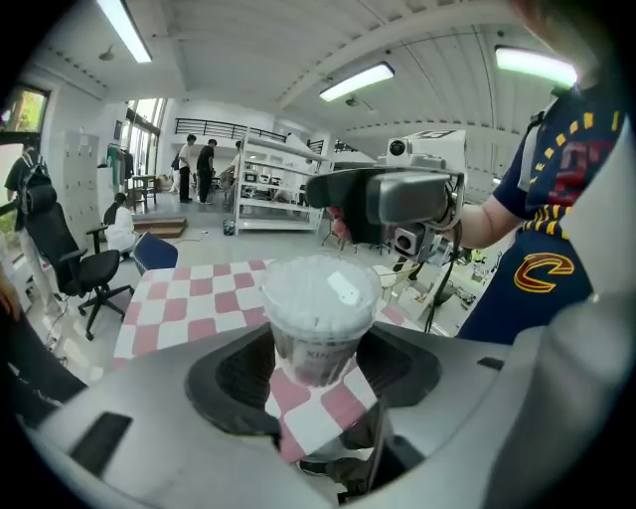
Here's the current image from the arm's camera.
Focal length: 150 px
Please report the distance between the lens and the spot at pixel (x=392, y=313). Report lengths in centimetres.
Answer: 48.0 cm.
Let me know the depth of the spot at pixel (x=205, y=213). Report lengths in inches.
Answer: 132.9 in.
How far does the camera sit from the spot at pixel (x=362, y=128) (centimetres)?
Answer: 309.8 cm.
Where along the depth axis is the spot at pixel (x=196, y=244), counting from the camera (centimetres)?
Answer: 208.2 cm.
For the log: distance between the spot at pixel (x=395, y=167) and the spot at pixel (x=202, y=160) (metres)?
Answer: 4.590 m.
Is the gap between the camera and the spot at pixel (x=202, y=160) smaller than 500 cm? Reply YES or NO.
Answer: YES.
